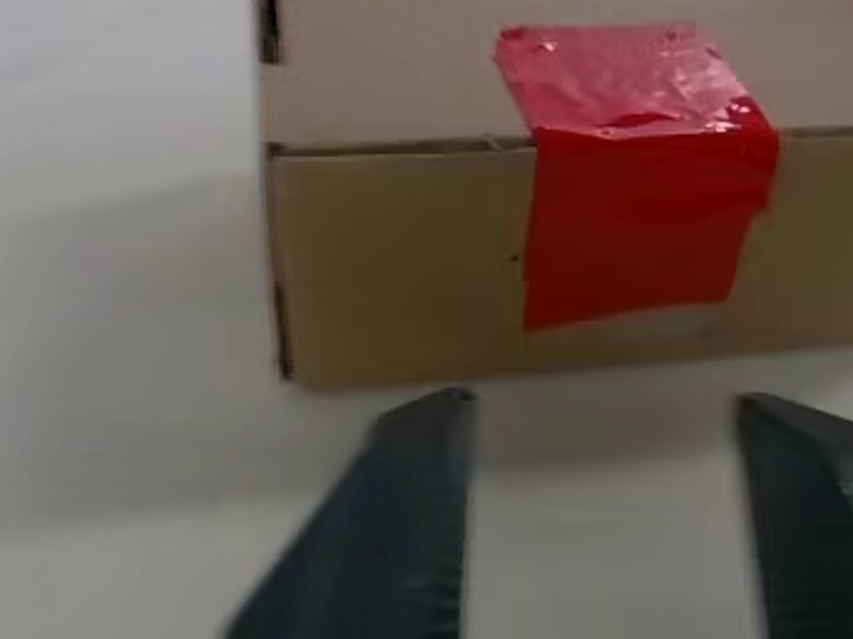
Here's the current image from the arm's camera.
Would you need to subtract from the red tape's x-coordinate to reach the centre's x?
yes
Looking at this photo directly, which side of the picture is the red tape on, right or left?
right
